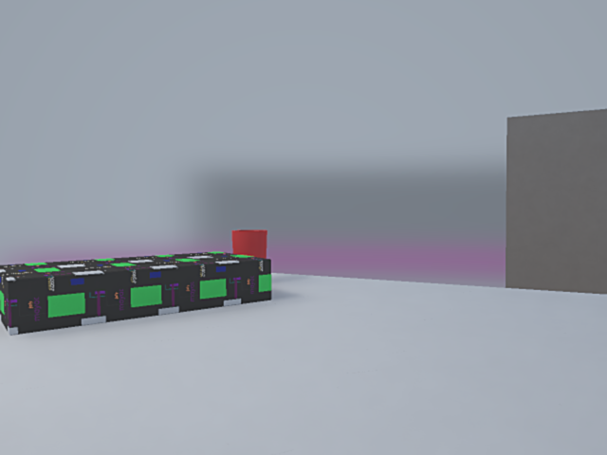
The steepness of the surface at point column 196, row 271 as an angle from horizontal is 90°.
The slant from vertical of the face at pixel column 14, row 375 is 90°.
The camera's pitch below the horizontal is 2°.
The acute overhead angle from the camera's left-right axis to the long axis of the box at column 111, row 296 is 36°.
